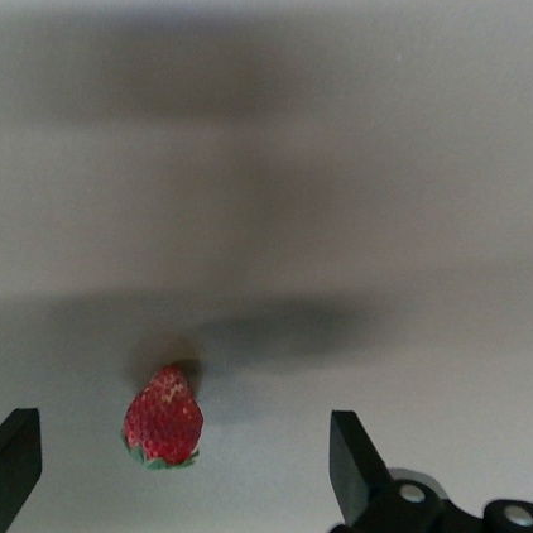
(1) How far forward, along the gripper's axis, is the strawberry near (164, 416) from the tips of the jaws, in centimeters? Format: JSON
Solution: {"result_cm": 1.2}
